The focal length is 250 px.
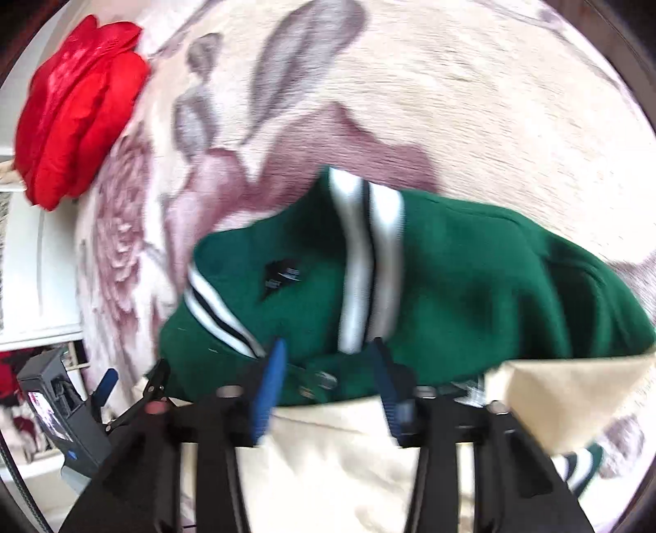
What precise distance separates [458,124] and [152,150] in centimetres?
44.4

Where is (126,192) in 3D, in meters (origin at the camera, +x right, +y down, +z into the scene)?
(-0.400, -0.165, 0.358)

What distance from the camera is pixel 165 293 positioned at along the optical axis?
0.990ft

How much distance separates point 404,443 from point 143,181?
0.48 m

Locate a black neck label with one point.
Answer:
[283,277]

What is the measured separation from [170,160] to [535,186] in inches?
16.78

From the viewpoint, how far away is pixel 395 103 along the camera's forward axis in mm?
163

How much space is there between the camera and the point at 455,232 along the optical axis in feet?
0.45

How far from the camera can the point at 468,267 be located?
0.431 feet

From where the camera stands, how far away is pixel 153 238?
0.31 metres

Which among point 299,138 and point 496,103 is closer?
point 496,103

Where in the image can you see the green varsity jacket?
(472, 287)

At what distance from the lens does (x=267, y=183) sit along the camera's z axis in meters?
0.22

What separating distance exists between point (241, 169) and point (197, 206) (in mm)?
78

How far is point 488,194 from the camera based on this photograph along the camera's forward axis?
143 millimetres

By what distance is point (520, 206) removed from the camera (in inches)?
5.22

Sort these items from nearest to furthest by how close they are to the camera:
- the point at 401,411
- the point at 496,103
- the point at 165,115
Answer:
the point at 401,411
the point at 496,103
the point at 165,115

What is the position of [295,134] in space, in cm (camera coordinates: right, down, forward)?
(-3.0, -13.1, 20.5)

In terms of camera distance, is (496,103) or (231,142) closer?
(496,103)
